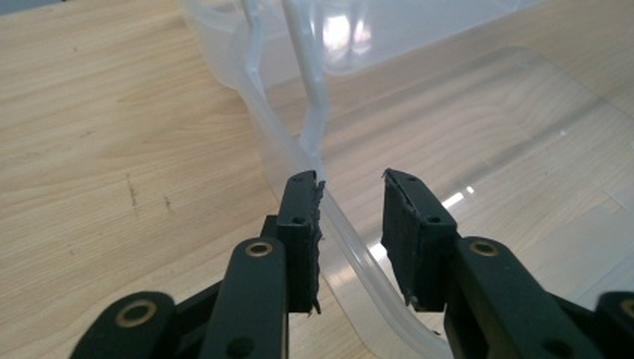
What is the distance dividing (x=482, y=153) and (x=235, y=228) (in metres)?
0.20

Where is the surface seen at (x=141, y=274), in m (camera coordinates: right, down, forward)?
(-0.108, 0.060, 0.199)

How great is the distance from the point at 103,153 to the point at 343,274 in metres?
0.20

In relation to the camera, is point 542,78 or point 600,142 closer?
point 600,142

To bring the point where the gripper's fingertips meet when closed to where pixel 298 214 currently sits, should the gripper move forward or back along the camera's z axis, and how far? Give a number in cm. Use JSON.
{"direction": "back", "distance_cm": 3.2}

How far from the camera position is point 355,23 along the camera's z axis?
34.6 cm

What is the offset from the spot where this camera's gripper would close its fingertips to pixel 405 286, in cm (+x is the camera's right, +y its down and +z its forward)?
(1.2, 2.1, -3.0)

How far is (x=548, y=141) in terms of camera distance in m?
0.27

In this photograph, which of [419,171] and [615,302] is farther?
[419,171]

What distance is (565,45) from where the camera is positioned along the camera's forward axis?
13.27 inches

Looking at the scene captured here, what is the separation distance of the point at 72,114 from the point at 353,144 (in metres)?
0.23

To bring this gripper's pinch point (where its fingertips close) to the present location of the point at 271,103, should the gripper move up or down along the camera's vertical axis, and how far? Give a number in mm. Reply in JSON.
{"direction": "up", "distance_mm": 71}

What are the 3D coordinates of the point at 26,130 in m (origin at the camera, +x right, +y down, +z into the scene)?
(-0.231, -0.038, 0.256)

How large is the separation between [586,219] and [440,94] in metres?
0.15

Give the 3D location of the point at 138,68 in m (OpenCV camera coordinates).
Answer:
(-0.166, -0.103, 0.300)

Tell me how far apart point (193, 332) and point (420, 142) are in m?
0.23

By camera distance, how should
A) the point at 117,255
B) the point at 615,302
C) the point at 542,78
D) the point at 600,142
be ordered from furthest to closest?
the point at 542,78 > the point at 600,142 > the point at 117,255 > the point at 615,302

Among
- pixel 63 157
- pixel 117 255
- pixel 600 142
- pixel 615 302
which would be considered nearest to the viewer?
pixel 615 302

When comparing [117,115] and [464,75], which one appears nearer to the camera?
[117,115]

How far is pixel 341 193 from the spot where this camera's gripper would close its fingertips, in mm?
121

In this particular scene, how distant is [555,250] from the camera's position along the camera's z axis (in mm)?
214

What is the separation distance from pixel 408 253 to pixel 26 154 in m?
0.29

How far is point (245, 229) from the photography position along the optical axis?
217 millimetres

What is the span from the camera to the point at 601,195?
238mm

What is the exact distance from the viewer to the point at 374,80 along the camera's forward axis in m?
0.30

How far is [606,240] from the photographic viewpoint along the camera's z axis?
219 mm

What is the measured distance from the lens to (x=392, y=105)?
282mm
